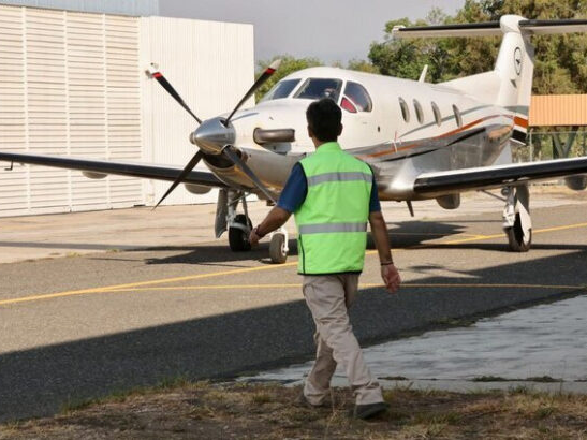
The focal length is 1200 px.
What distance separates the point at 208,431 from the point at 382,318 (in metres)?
5.78

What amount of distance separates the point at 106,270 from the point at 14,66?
63.3ft

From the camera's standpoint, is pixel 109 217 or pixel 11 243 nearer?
pixel 11 243

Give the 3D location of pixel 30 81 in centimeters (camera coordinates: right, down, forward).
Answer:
(-809, -427, 3677)

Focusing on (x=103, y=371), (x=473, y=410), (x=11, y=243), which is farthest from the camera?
(x=11, y=243)

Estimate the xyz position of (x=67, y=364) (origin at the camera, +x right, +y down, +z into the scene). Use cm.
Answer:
(-191, 122, 1008)

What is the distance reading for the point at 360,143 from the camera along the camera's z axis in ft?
66.1

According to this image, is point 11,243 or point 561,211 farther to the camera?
point 561,211

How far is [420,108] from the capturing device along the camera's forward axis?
73.3 feet

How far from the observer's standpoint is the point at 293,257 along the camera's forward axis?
2066 cm

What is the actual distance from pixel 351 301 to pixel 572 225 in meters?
21.1

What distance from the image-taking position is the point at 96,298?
14965mm

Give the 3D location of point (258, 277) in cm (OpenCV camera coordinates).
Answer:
(-51, 82, 1718)

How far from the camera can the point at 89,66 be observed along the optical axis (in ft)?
128

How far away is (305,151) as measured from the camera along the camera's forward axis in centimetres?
1823

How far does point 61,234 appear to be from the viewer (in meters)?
28.0

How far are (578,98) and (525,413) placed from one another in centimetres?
5614

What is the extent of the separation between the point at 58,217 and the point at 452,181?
17.5 metres

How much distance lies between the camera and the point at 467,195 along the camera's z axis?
45530 millimetres

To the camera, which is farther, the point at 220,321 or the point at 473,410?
the point at 220,321

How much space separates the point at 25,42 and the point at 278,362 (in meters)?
28.8

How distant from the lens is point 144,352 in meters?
10.6

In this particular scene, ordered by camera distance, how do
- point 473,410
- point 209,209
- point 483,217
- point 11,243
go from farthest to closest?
point 209,209, point 483,217, point 11,243, point 473,410
